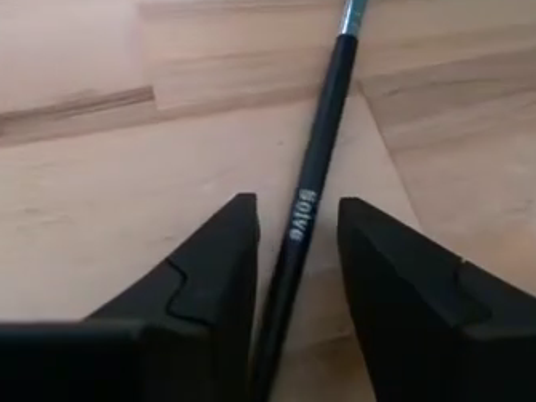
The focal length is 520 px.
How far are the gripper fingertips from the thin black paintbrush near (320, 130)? 21 mm
